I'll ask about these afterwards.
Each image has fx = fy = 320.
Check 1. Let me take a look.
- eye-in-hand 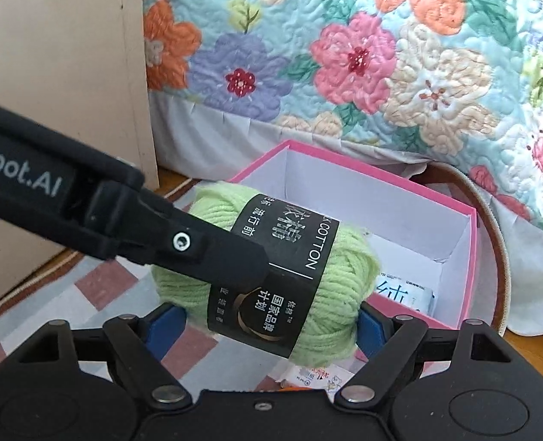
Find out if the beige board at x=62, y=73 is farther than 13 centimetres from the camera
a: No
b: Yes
b: Yes
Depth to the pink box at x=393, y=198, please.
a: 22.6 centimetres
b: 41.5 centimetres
b: 41.5 centimetres
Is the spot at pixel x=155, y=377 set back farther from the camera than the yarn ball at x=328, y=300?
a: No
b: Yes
a: No
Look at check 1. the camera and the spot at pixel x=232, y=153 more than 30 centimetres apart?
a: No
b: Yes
b: Yes
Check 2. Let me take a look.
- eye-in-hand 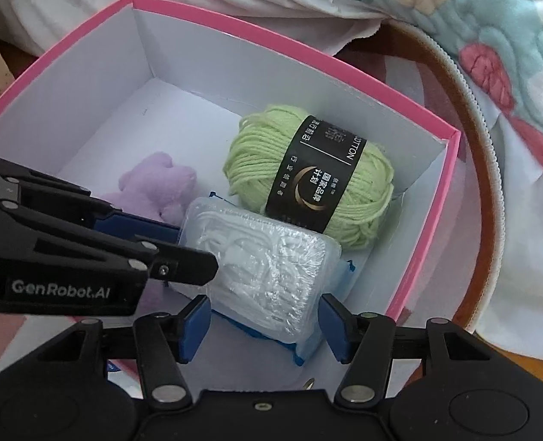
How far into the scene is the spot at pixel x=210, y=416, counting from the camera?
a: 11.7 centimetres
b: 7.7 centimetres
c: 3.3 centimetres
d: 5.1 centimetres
d: 5.1 centimetres
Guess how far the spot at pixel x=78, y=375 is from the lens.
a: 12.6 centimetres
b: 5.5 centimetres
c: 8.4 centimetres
b: 5.5 centimetres
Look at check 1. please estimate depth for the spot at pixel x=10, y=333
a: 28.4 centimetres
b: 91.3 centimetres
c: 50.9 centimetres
a: 28.4 centimetres
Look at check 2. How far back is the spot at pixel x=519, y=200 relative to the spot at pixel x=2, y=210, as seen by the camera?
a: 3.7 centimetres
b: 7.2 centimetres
b: 7.2 centimetres
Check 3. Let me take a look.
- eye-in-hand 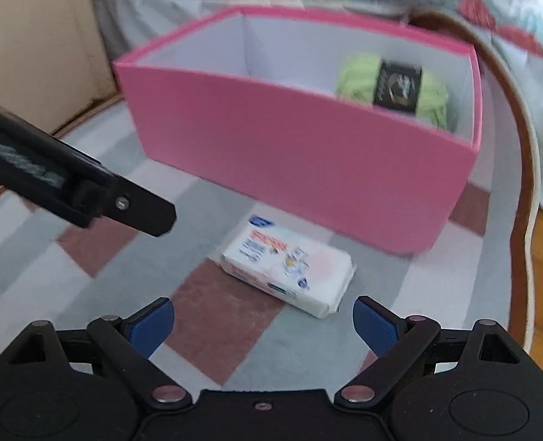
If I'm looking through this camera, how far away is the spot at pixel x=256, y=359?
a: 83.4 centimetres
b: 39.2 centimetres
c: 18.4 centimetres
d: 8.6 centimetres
c: 18.4 centimetres
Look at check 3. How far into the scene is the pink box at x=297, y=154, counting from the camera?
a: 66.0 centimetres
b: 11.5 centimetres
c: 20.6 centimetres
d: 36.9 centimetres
c: 20.6 centimetres
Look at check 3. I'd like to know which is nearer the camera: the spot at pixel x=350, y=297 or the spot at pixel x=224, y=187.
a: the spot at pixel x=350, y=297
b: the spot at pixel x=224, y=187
a: the spot at pixel x=350, y=297
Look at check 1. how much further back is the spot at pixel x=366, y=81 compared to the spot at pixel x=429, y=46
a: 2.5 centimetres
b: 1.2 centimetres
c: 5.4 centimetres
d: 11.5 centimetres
d: 11.5 centimetres
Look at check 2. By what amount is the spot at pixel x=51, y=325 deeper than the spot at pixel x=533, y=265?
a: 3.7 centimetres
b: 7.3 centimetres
a: 3.7 centimetres
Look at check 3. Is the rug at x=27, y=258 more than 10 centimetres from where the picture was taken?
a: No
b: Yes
b: Yes
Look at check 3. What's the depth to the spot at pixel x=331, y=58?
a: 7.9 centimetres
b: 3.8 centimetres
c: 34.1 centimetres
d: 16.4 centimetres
c: 34.1 centimetres
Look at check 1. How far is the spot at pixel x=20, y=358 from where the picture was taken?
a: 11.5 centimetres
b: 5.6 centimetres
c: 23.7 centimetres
b: 5.6 centimetres
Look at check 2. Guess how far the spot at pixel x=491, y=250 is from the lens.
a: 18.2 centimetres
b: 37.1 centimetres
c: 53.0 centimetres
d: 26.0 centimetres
a: 18.2 centimetres
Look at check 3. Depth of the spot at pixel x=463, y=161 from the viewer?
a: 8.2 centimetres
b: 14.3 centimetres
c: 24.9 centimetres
b: 14.3 centimetres
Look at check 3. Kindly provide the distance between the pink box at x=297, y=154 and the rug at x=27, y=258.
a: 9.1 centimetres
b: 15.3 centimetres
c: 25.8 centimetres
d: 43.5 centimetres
c: 25.8 centimetres
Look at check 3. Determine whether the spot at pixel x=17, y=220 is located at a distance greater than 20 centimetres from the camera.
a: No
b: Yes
b: Yes
